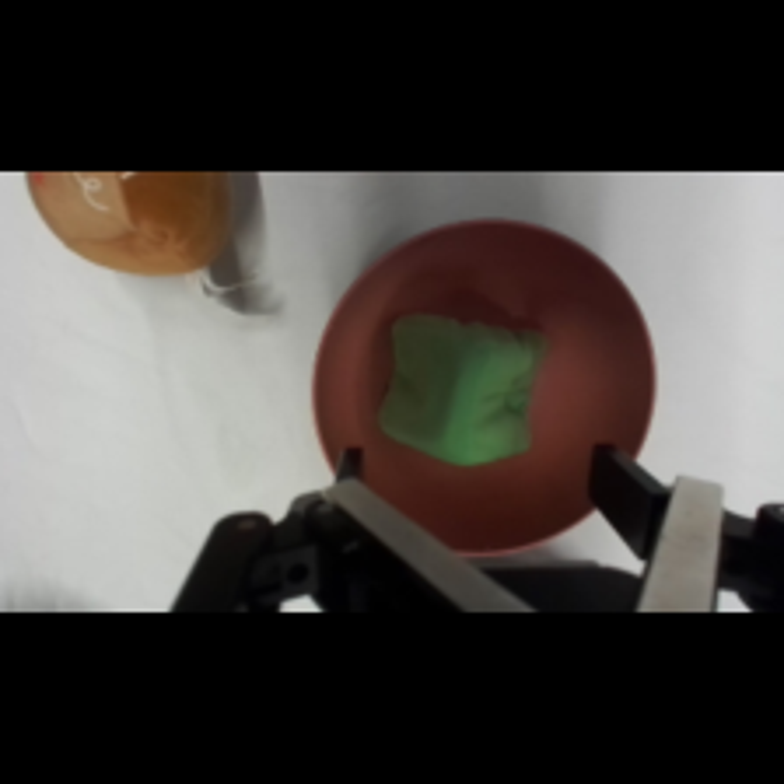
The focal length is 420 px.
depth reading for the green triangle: 22 centimeters
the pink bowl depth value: 22 centimeters
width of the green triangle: 8 centimeters
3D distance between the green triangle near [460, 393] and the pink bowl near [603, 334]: 8 centimeters
